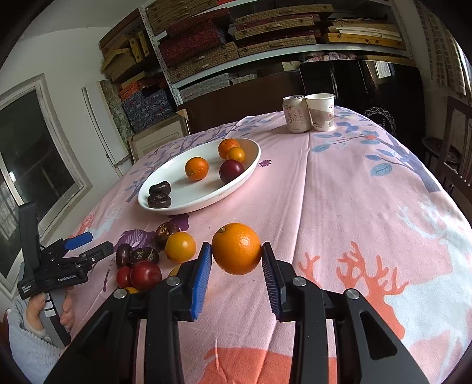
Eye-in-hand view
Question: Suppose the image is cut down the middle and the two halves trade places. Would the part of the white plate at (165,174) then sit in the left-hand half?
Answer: no

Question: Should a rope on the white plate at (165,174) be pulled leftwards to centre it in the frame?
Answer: no

